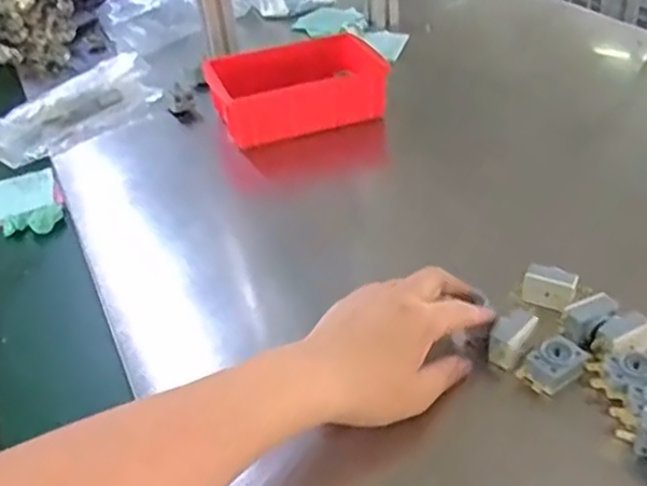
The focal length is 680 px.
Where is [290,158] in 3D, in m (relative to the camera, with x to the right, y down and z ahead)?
(-0.039, -0.098, 0.794)

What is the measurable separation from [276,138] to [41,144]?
296 mm

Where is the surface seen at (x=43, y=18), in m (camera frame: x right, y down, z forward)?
(-0.419, -0.335, 1.021)

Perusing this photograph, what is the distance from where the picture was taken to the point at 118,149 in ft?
2.682

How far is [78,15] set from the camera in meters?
1.089

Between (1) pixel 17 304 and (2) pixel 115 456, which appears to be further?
(1) pixel 17 304

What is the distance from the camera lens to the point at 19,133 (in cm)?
85.0

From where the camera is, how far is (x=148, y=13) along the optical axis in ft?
3.466

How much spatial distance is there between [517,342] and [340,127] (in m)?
0.400

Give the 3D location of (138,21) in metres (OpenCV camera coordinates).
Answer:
(-0.286, -0.343, 1.054)

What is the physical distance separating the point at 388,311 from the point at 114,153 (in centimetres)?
48.5

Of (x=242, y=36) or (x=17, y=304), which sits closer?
(x=17, y=304)

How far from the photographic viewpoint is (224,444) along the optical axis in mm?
351

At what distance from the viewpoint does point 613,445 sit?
0.442 meters

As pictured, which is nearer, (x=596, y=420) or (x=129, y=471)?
(x=129, y=471)

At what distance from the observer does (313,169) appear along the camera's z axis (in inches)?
31.48

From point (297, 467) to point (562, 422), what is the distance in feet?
0.596

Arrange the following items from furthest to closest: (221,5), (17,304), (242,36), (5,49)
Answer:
(242,36), (5,49), (221,5), (17,304)

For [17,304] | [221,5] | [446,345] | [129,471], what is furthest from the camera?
[221,5]

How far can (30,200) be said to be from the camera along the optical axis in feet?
2.554

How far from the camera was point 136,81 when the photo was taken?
0.920m

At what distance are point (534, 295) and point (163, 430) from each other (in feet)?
1.050

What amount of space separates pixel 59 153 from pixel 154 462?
1.891ft
